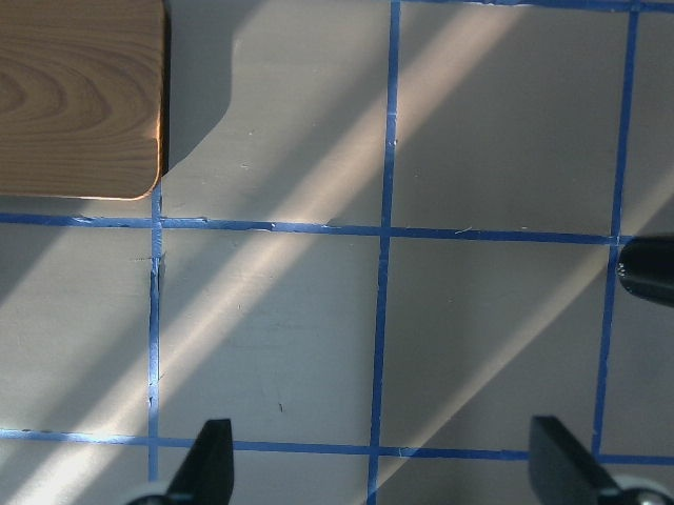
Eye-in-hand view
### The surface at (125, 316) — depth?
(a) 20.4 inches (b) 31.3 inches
(a)

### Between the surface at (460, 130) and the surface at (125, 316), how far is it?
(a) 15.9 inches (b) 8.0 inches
(a)

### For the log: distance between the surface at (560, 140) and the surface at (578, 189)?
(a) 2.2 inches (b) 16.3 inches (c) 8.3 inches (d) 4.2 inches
(a)

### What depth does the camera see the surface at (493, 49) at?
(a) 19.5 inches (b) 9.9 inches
(a)

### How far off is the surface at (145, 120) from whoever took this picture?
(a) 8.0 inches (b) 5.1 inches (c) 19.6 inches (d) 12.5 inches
(c)

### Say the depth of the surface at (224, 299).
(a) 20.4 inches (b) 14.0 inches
(a)

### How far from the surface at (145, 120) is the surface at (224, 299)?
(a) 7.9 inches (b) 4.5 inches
(a)

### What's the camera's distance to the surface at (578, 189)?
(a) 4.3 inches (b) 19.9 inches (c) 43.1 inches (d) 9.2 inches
(b)

